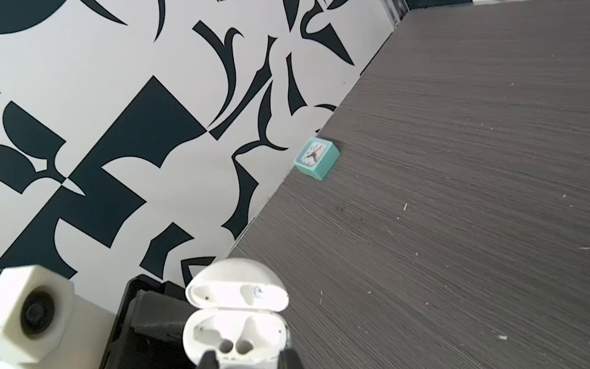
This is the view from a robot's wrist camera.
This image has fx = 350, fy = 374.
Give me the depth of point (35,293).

Roughly 14.7 cm.

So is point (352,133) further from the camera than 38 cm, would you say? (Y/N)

Y.

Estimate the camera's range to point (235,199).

Roughly 70.5 cm.

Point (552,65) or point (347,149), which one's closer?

Point (552,65).

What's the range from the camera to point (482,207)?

Roughly 44.0 cm.

